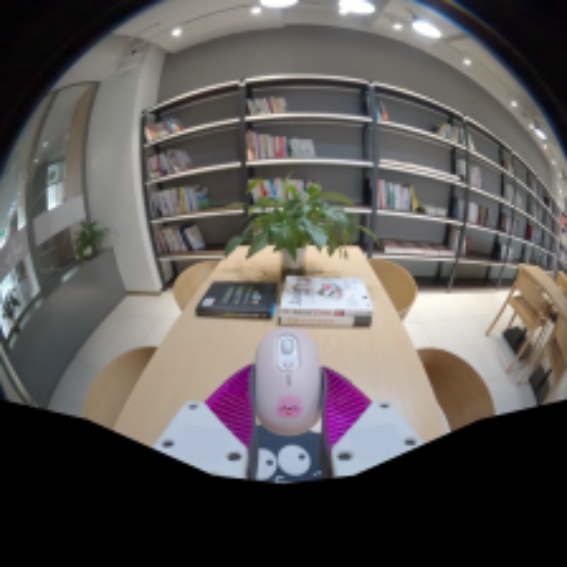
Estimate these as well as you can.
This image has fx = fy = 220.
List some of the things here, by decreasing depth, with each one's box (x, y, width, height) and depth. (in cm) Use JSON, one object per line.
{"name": "white book", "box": [185, 225, 20, 26], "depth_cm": 222.3}
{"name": "wooden chair", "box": [172, 261, 48, 50], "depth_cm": 99.1}
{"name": "wooden chair", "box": [370, 258, 48, 61], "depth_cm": 95.0}
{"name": "green potted plant", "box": [225, 180, 152, 91], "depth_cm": 74.9}
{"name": "black book", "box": [195, 281, 83, 38], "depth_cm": 69.5}
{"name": "white book", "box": [278, 276, 94, 40], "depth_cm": 66.5}
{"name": "wooden table", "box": [114, 248, 332, 198], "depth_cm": 51.6}

